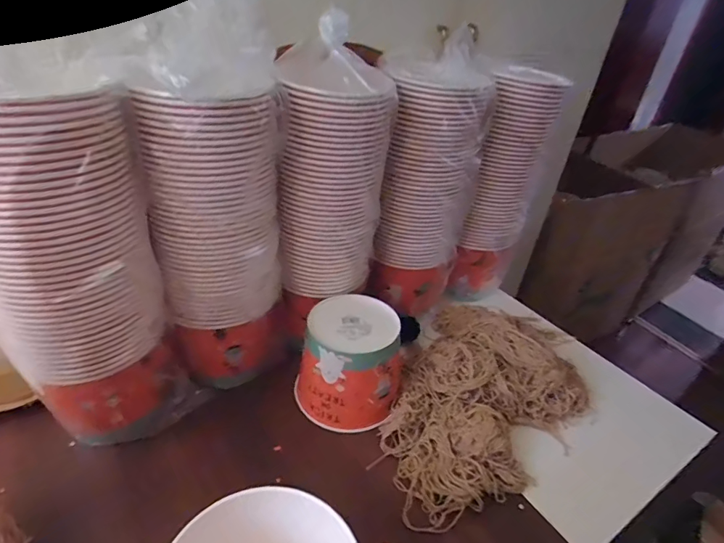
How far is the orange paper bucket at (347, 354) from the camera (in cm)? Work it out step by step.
Edge pixels: (349, 293), (349, 433)
Real size ≈ 20.3 cm
Size in the image = 433 − 293 = 140 px
Focal length ≈ 440 px
Depth = focal length × real size ÷ size in the image = 440 × 20.3 ÷ 140 = 63.8 cm
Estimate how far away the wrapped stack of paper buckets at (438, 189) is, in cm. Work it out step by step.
Edge pixels: (447, 37), (435, 305)
Real size ≈ 43.2 cm
Size in the image = √((447 − 435)² + (305 − 37)²) = 268 px
Depth = focal length × real size ÷ size in the image = 440 × 43.2 ÷ 268 = 70.9 cm
